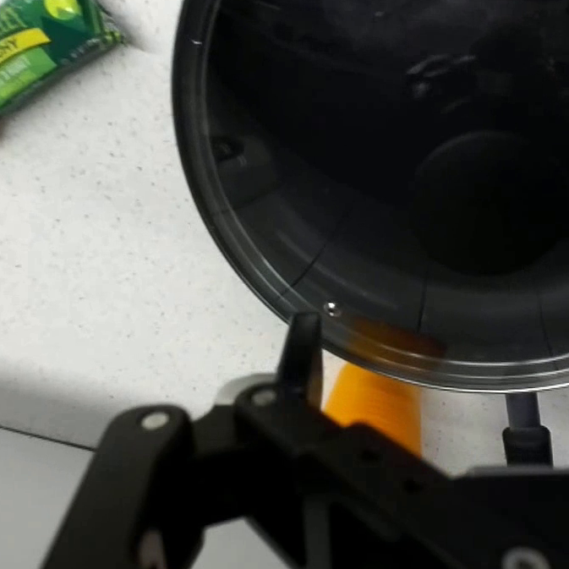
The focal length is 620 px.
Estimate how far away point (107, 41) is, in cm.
31.4
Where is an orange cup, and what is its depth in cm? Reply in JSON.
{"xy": [374, 402], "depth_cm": 38.0}
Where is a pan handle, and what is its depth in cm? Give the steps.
Location: (527, 440)
Edges: (503, 429), (548, 429)
Size in pixels = 548 − 503 = 45 px
True size ≈ 2.5 cm
Distance from the camera = focal length × true size / size in pixels = 620 × 2.5 / 45 = 34.4 cm
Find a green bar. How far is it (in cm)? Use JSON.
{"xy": [7, 56], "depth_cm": 31.4}
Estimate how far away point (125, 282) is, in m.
0.42
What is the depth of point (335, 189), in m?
0.34
